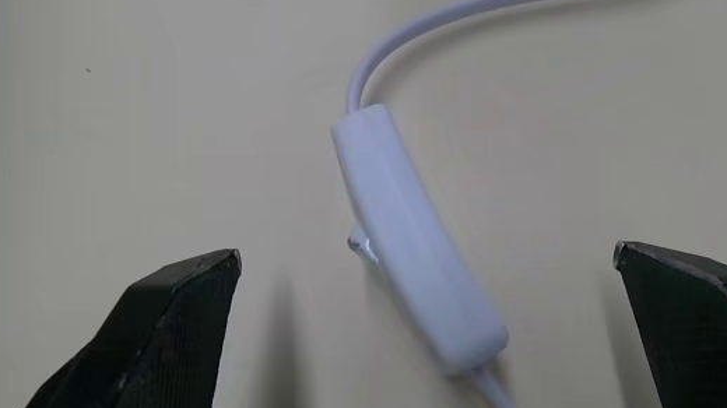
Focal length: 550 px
Along its longest axis, how long is the small white oblong plastic switch?
[A] 5.7cm
[B] 10.2cm
[C] 31.8cm
[D] 18.0cm
-> A
I'm about to grab the small white oblong plastic switch. How wide is it?
-> 1.4cm
For this image, determine the depth of the small white oblong plastic switch.
[A] 17.9cm
[B] 10.5cm
-> B
